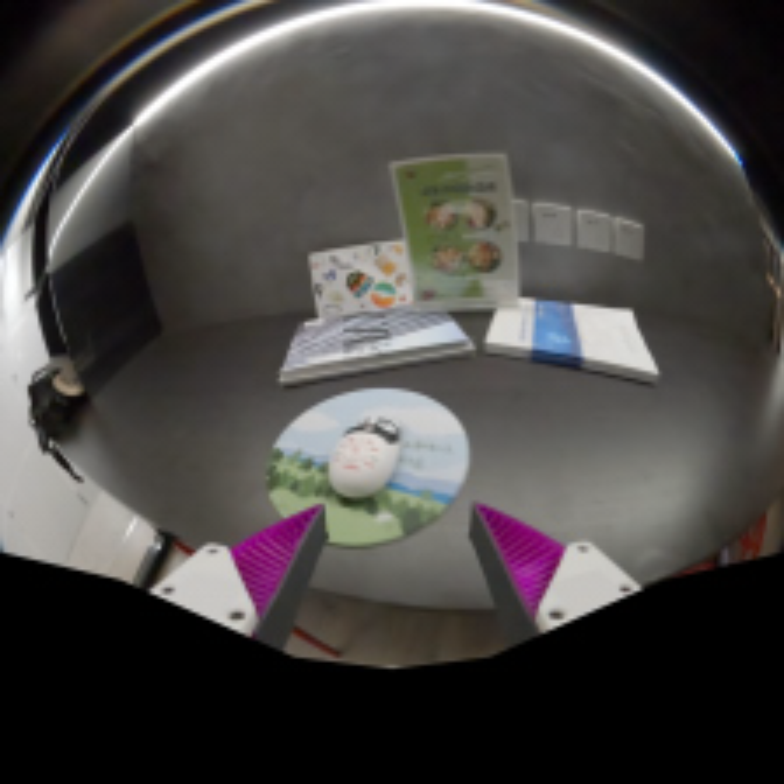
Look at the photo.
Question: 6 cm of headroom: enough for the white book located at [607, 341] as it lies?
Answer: Yep.

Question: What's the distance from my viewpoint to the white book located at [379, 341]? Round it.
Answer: 51 cm.

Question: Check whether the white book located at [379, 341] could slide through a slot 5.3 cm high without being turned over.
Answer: Yep.

